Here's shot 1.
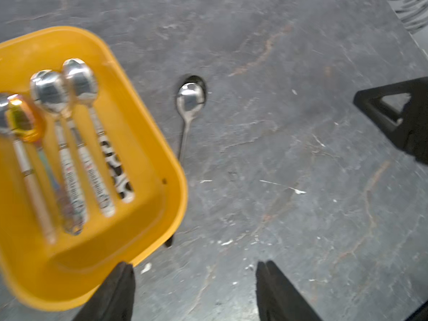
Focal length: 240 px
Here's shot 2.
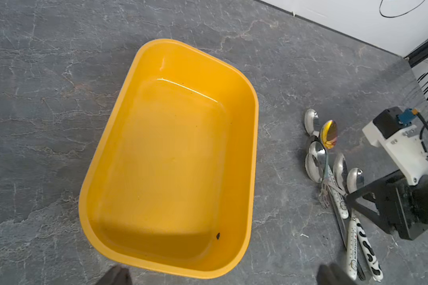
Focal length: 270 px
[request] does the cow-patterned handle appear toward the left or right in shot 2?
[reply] Right.
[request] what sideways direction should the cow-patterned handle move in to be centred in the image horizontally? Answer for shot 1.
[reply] Right.
